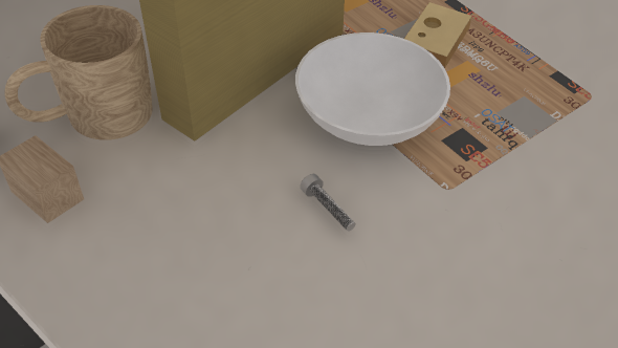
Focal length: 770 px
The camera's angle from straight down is 42 deg.
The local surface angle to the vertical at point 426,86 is 40 deg.
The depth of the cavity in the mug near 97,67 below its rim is 3.4 inches.
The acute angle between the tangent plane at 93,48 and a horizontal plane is 88 deg.
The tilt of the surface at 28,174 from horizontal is 0 deg.
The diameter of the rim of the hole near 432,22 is 0.8 inches.
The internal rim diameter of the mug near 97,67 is 3.0 inches.
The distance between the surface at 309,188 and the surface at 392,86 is 6.5 inches.
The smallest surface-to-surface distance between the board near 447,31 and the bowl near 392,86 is 1.4 inches.
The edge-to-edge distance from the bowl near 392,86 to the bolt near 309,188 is 1.6 inches.
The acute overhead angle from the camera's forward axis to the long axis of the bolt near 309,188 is 36 deg.
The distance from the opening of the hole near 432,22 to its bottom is 0.2 inches.
